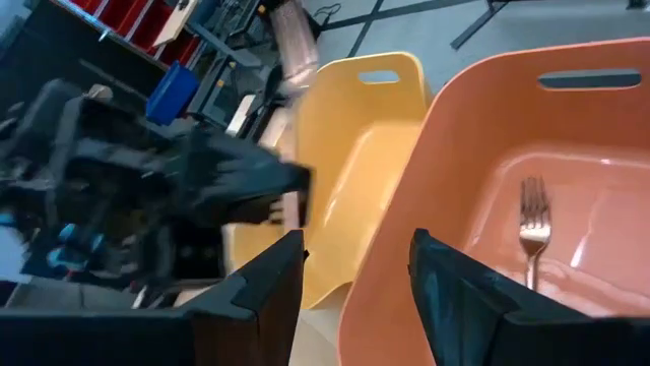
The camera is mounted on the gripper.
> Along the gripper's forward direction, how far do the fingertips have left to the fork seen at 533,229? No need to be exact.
Something like 0.16 m.
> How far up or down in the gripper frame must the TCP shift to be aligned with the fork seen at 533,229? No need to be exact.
The gripper should go 0.08 m down.
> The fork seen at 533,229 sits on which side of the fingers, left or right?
Confirmed: right.
